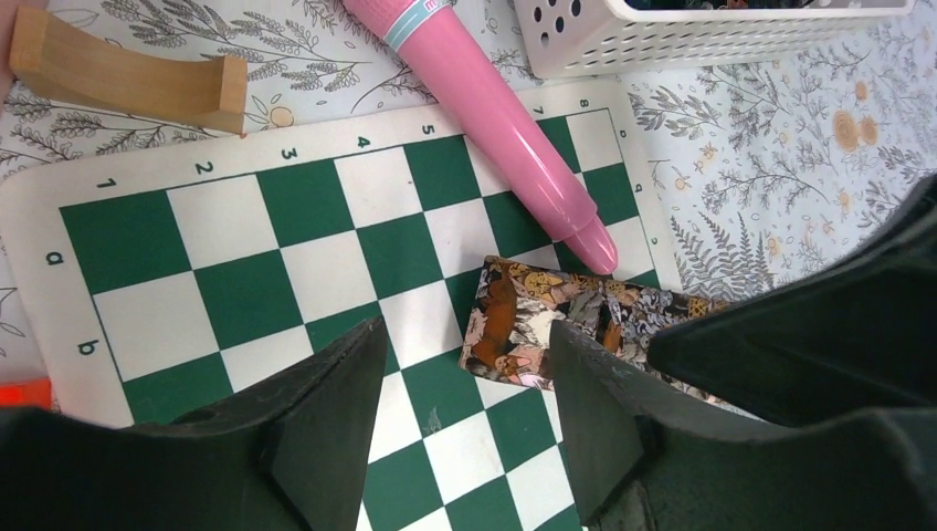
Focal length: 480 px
the white slotted plastic basket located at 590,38 vs the green-and-white chessboard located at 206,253 closer to fingers ... green-and-white chessboard
left or right from the jaws to the pink marker ... left
the wooden block located at 80,71 forward distance from tips along the gripper's axis (meters) ... 0.09
jaw tips to the pink marker forward along the gripper's axis (meters) ... 0.15
